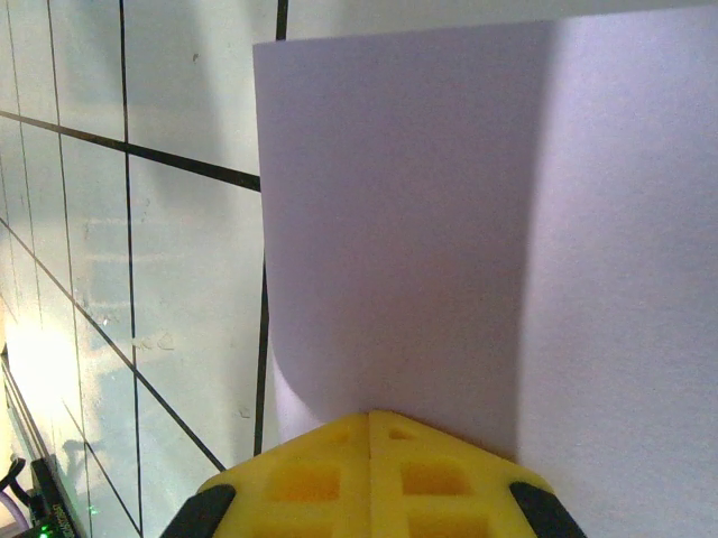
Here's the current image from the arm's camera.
Input: Pick the farther one: the surface at [156, 226] or the surface at [258, 492].
Output: The surface at [156, 226].
Input: Depth reading at the surface at [139, 138]? Round it.
Output: 16 centimeters.
Input: How far back is the surface at [19, 242] relative to the surface at [420, 316], as seen by the camera? Round it.
Output: 29 centimeters.
Input: The surface at [287, 289] is further than the surface at [526, 111] by how much? Round it.
Output: 4 centimeters.
Input: Using depth, how far is the surface at [420, 316] from the surface at [139, 138]? Round it.
Output: 14 centimeters.
Input: Not the pixel distance, the real one: how far is the surface at [287, 289] from the surface at [258, 492]? Round it.
Output: 5 centimeters.
